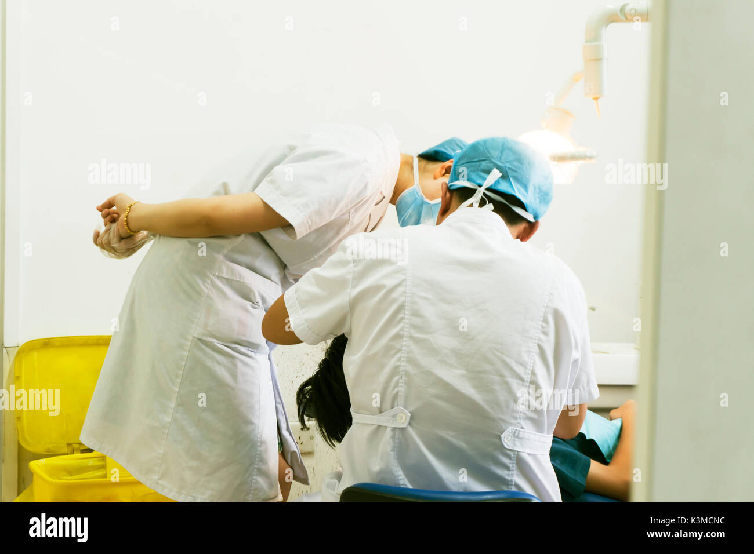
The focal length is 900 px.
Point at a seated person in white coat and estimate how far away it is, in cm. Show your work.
Position in the image: (452, 337)
Edge pixels: (431, 488), (485, 141)
Size in the image = sqrt((485 - 431)^2 + (488 - 141)^2) = 351 px
Actual size ≈ 76.8 cm
Distance = focal length * actual size / size in the image = 900 * 76.8 / 351 = 196.9 cm
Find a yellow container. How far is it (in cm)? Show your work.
Position in the image: (63, 421)
Edge pixels: (42, 338), (89, 501)
Size in the image = sqrt((89 - 42)^2 + (501 - 338)^2) = 170 px
Actual size ≈ 56.5 cm
Distance = focal length * actual size / size in the image = 900 * 56.5 / 170 = 299.1 cm
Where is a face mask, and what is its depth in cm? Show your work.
Position in the image: (416, 204)
Edge pixels: (414, 156), (417, 223)
Size in the image = sqrt((417 - 414)^2 + (223 - 156)^2) = 67 px
Actual size ≈ 18.3 cm
Distance = focal length * actual size / size in the image = 900 * 18.3 / 67 = 245.8 cm
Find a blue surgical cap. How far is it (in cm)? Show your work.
Position in the image: (511, 170)
Edge pixels: (456, 153), (552, 188)
Size in the image = sqrt((552 - 456)^2 + (188 - 153)^2) = 102 px
Actual size ≈ 24.0 cm
Distance = focal length * actual size / size in the image = 900 * 24.0 / 102 = 211.8 cm
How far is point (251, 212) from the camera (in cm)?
216.3
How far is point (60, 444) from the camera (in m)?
3.003
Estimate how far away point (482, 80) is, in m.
3.274
